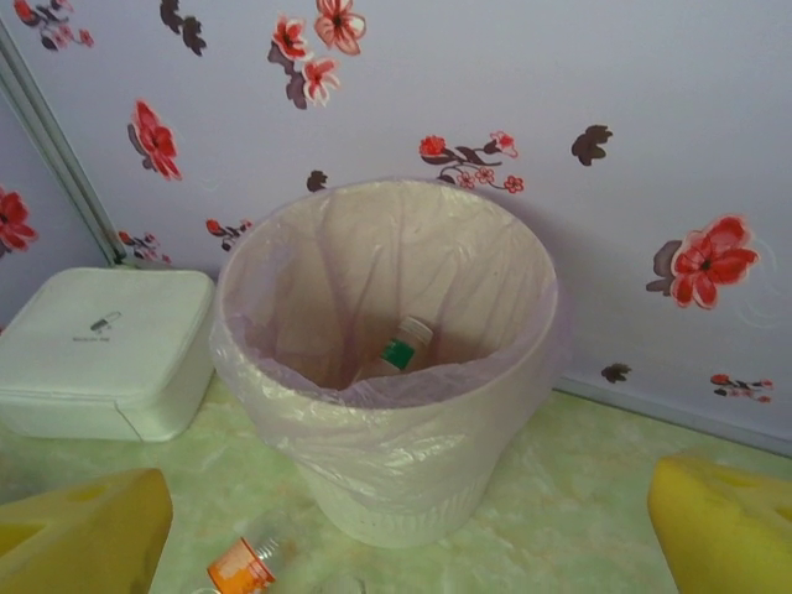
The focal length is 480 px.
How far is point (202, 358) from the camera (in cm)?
64.1
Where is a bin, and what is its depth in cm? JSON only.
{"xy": [397, 454], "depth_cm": 30.0}
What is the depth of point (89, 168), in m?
0.786
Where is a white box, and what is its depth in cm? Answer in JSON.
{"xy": [105, 359], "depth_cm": 58.6}
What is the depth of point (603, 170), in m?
0.474
